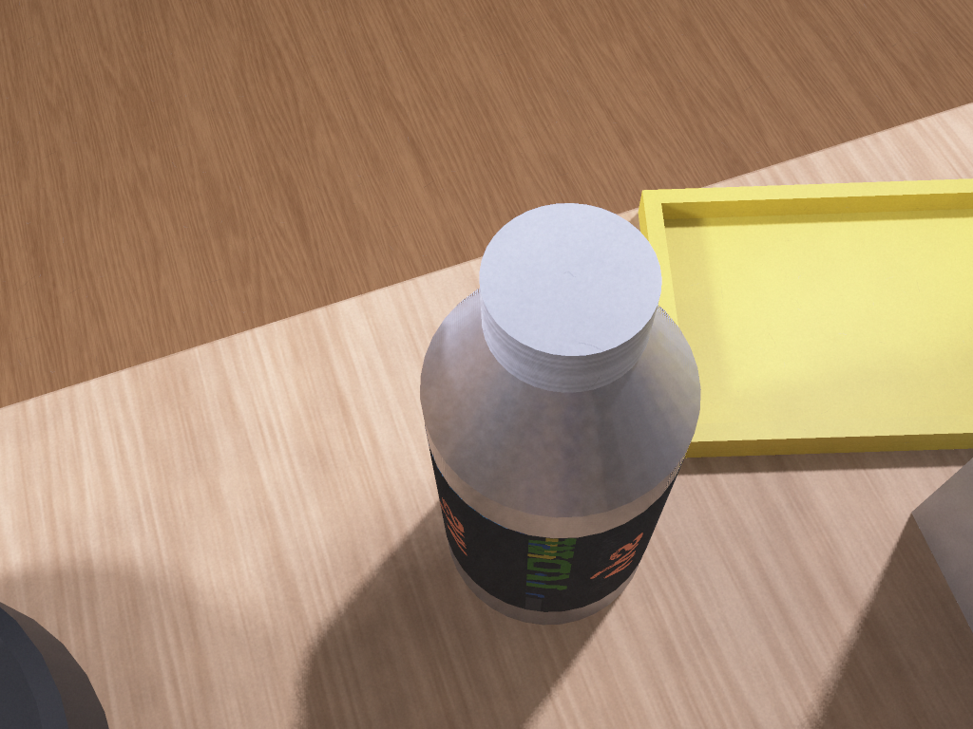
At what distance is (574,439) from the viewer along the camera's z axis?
16.8cm

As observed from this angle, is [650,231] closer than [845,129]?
Yes

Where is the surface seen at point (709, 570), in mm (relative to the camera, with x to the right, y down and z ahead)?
(62, 57, 262)

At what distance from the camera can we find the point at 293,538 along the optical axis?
0.269 metres

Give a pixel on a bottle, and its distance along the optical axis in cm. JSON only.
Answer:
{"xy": [558, 414], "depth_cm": 16.5}

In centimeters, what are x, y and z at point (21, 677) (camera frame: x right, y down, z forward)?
(-10.7, 7.2, 21.8)

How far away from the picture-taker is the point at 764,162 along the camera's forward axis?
1.309m

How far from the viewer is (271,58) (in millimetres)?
1425

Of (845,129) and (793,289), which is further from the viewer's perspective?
(845,129)

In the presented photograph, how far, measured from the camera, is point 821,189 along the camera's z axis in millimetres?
308

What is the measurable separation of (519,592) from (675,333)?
0.081m

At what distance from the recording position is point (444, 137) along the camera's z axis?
1.344 meters

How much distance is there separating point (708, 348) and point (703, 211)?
5.0 cm

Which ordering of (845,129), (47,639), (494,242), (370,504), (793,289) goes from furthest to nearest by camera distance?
(845,129) → (793,289) → (370,504) → (47,639) → (494,242)

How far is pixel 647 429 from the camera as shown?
6.80 inches

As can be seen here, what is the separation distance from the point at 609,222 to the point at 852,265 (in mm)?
173

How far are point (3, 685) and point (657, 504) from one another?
155 mm

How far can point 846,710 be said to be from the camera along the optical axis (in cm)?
24.4
